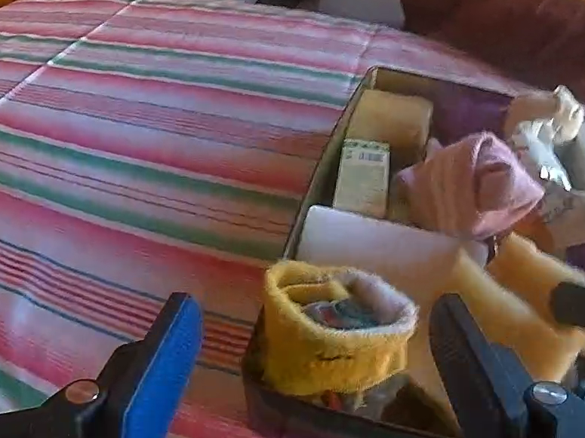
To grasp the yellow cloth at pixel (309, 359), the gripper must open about 2.2 inches.
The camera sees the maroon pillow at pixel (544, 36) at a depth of 17.3 inches.
